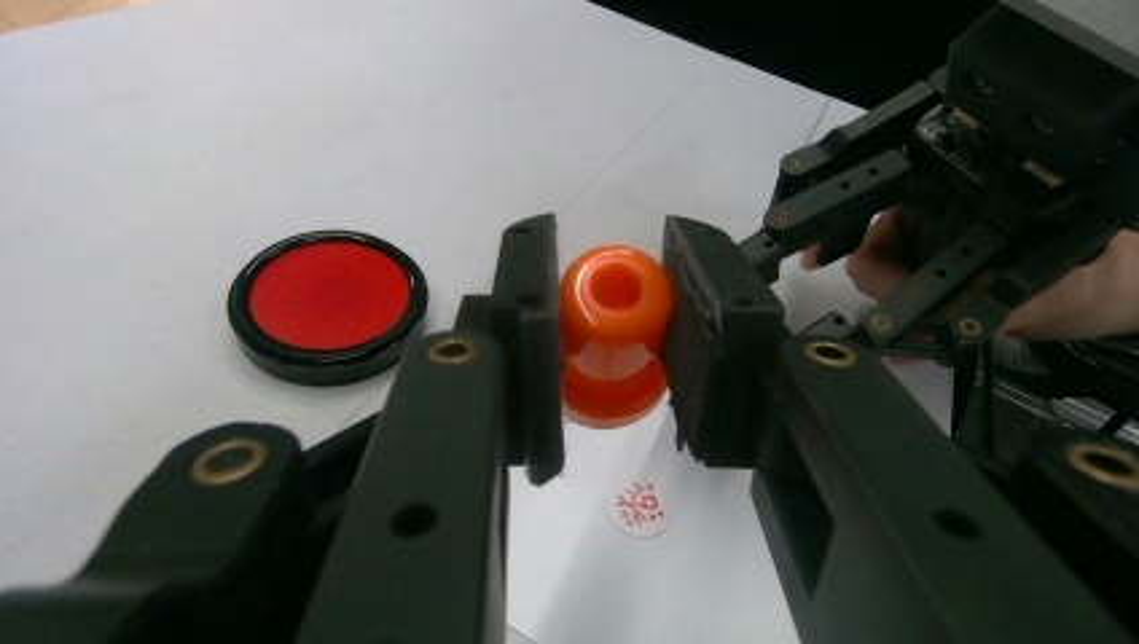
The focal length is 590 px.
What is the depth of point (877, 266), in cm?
22.8
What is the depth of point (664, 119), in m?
0.38
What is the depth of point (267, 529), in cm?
5.3
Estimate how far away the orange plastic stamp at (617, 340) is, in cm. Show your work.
Physical span ≈ 3.2 cm
Edge pixels: (615, 245), (619, 425)
Apparent span = √((619 − 615)² + (425 − 245)²) = 180 px
Depth = focal length × physical span / apparent span = 590 × 3.2 / 180 = 10.5 cm
